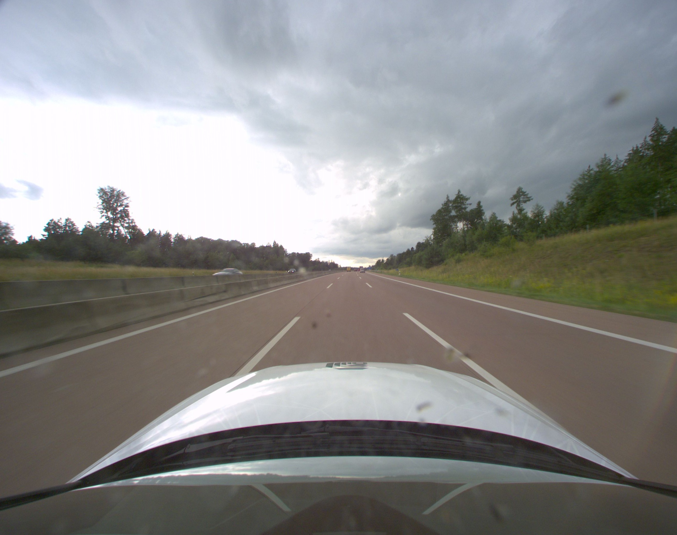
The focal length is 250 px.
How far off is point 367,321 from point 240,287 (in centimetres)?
1049

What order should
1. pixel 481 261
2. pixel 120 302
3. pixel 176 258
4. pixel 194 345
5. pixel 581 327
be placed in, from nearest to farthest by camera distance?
pixel 194 345 → pixel 581 327 → pixel 120 302 → pixel 481 261 → pixel 176 258

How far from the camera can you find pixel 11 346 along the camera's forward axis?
4.68 m

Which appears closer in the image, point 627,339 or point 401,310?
point 627,339

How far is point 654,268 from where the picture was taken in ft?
40.1

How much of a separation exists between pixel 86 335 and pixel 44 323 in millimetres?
787

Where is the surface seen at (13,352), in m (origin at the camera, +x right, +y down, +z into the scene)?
(-6.01, 1.56, 4.62)

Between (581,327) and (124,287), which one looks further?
(124,287)

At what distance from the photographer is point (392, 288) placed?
1894cm

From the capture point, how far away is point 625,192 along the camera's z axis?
23847 millimetres

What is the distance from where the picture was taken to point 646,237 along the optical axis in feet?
50.2

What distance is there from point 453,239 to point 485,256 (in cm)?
2993

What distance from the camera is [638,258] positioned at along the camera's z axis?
1356 centimetres

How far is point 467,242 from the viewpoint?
52293 mm

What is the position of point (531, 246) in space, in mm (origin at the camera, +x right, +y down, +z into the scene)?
(18438, -1831, 24795)

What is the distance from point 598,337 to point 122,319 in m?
11.6

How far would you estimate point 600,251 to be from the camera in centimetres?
1652

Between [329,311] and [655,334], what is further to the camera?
[329,311]

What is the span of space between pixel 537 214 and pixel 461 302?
1328 inches

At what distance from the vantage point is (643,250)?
14152 millimetres

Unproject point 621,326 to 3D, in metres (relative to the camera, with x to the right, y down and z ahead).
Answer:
(6.88, 1.47, 6.26)

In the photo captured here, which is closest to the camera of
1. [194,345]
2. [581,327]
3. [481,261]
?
[194,345]

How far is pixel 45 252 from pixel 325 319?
225ft
